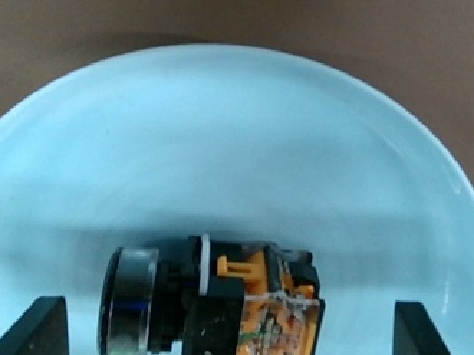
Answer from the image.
The gripper is lined up with the pale blue plate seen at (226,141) once it moves 4 mm to the left and 48 mm up.
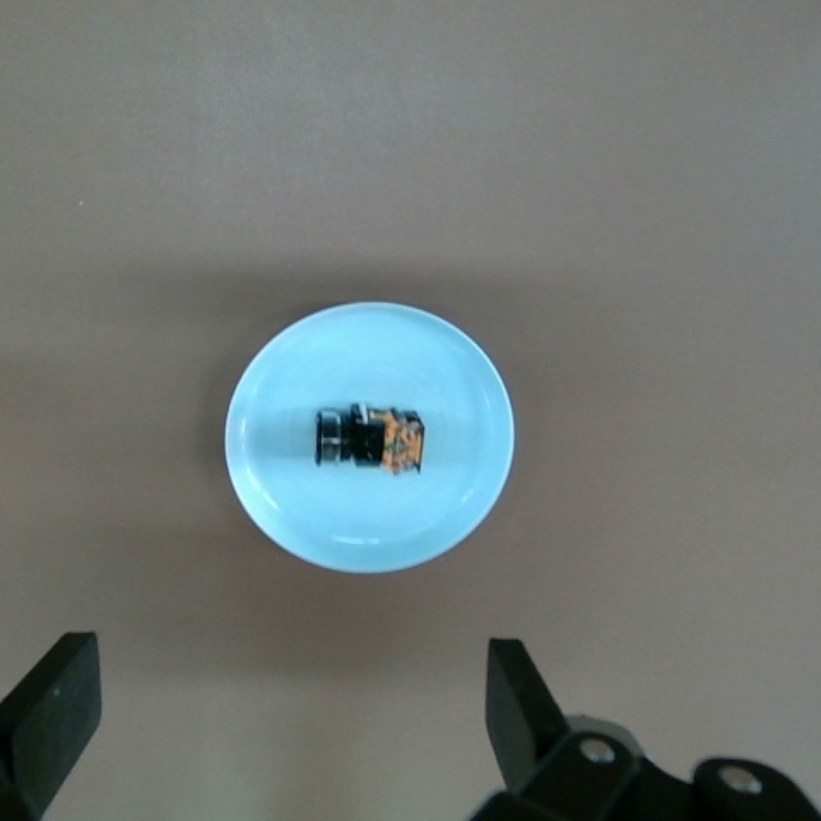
The gripper is lined up with the blue plate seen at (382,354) once it moves 38 mm to the right and 66 mm up.
